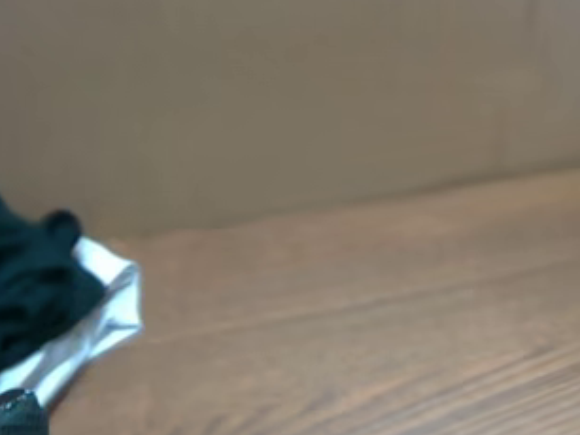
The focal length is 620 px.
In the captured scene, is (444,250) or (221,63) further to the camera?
(444,250)

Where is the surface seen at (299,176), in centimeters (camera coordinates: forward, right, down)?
(64.7, 1.2, -4.3)

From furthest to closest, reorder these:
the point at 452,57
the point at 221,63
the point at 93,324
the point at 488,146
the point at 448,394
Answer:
1. the point at 488,146
2. the point at 452,57
3. the point at 221,63
4. the point at 93,324
5. the point at 448,394

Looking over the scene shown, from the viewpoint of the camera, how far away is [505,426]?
43.2cm

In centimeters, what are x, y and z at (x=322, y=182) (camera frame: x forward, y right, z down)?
(65.8, 3.6, -3.7)

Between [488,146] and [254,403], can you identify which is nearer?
[254,403]

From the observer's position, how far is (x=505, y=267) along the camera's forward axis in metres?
0.58

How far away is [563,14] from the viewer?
1.965ft

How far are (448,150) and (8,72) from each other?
1.428ft

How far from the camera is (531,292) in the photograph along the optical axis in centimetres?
54.6

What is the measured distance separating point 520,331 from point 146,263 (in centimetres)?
35.4

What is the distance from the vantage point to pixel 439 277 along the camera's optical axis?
0.57 metres

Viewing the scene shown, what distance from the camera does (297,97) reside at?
0.59 meters

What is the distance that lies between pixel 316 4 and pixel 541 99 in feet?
0.94

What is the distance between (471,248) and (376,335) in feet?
0.51

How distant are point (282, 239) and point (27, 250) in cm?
26.2

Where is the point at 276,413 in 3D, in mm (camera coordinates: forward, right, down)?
(457, -9, 144)

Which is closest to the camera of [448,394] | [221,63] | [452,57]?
[448,394]

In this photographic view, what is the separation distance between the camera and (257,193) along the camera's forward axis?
65.0 centimetres

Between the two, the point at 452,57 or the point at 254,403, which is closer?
the point at 254,403

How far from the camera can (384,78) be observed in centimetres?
59.9

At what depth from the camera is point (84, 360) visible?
19.54 inches

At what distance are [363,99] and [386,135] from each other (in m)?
0.05
